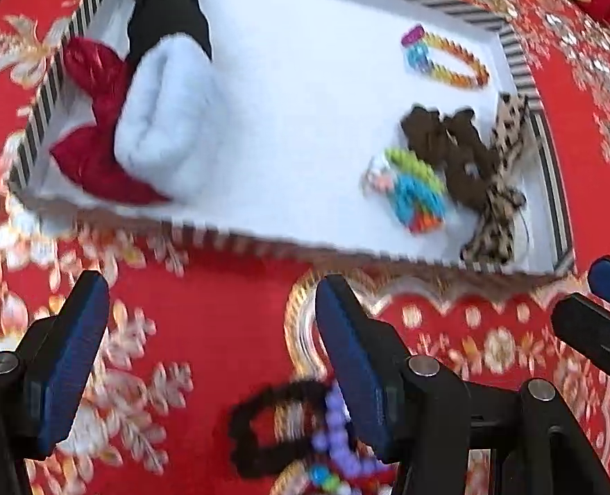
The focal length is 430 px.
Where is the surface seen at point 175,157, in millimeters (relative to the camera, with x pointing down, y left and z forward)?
(-42, 59, 189)

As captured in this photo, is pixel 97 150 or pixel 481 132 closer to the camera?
pixel 97 150

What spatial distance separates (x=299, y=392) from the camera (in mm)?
201

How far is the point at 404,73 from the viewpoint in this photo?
0.966ft

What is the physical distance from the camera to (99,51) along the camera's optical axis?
0.648 feet

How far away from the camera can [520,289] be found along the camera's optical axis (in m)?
0.264

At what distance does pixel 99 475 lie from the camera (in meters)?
0.171

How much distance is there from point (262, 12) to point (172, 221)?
191mm

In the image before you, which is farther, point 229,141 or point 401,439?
point 229,141

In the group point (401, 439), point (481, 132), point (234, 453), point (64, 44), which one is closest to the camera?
point (401, 439)

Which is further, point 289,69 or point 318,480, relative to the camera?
point 289,69

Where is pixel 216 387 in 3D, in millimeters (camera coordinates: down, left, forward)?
(70, 40, 201)

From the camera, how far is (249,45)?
0.265 meters

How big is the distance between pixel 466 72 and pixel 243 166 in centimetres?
21.1

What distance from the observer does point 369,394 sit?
0.277 feet

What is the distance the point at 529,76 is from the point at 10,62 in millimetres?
388

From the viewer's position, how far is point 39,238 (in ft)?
0.637

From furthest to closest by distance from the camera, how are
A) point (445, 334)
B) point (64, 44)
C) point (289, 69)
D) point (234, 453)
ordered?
point (289, 69) → point (445, 334) → point (64, 44) → point (234, 453)

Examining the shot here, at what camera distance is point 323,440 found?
19.0 cm

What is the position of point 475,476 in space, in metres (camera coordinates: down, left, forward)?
(0.142, -0.111, 0.222)

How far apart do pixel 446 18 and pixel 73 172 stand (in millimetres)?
315

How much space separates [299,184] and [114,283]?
115 millimetres

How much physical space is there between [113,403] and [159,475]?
44 millimetres
